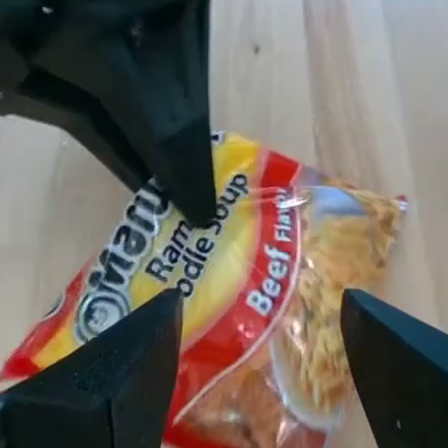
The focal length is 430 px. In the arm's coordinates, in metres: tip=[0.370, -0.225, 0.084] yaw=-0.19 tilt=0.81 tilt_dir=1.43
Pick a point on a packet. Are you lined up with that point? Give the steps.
Packet: pixel (291, 246)
Spot straight below the gripper: (256, 340)
Gap right in the picture ≈ 0.014 m
Gap up in the picture ≈ 0.033 m
Picture right, in the arm's axes = (cos(yaw), sin(yaw)) = (cos(-0.19), sin(-0.19)) = (0.982, -0.189)
Picture up, in the arm's axes = (-sin(yaw), cos(yaw)) = (0.189, 0.982)
Move = gap right * picture right + gap up * picture up = 0.014 * (0.982, -0.189) + 0.033 * (0.189, 0.982) = (0.020, 0.030) m
New position = tip + move = (0.370, -0.225) + (0.020, 0.030) = (0.390, -0.195) m
Length of the move = sqrt(0.020^2 + 0.030^2) = 0.036 m
Lined up (within 0.02 m)? 0.036 >= 0.02, so no
